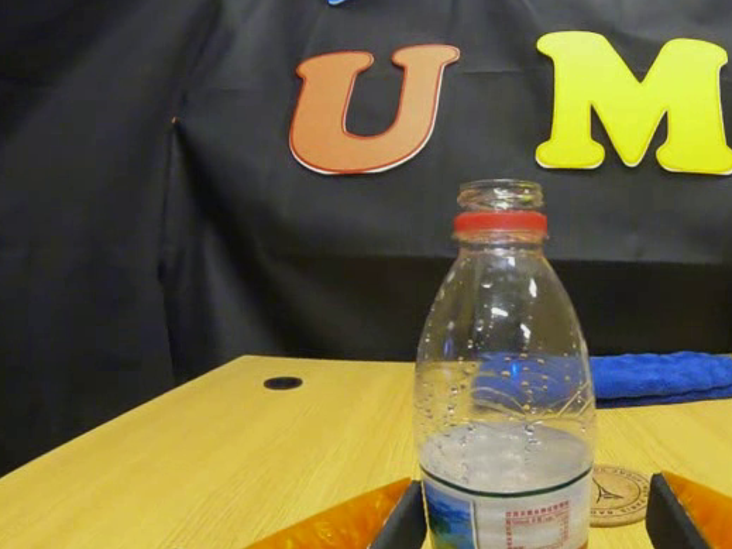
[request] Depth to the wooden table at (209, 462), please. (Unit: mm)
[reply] around 351 millimetres
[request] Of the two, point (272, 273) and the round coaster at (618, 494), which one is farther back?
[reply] point (272, 273)
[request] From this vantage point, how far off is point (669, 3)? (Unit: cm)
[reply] around 55.8 centimetres
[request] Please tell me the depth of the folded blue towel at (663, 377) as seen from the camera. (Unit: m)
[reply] around 0.418 metres
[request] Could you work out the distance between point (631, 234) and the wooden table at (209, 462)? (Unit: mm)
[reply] around 647 millimetres
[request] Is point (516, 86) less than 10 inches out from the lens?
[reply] no
